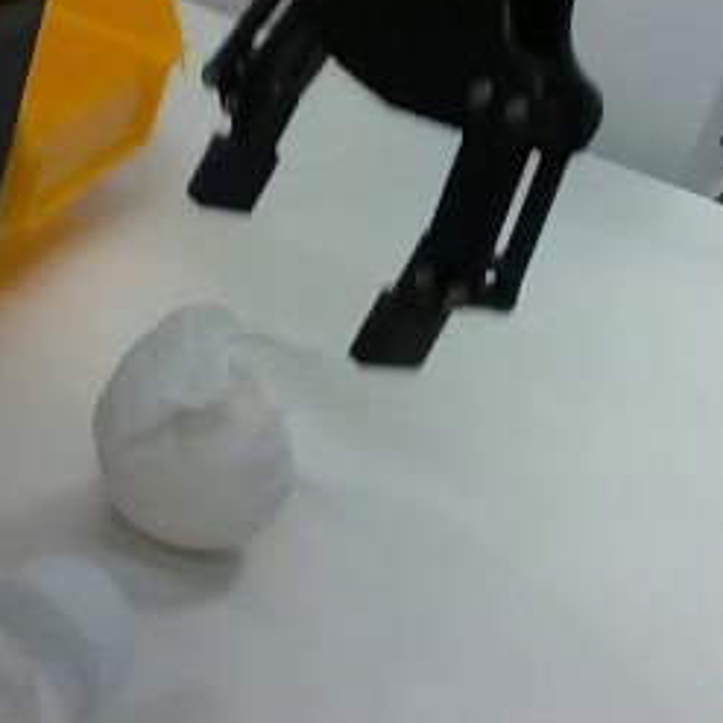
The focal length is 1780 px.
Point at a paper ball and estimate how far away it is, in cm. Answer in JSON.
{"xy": [197, 431], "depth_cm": 42.3}
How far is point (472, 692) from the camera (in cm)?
42.9
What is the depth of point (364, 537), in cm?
47.9
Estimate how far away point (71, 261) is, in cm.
57.9
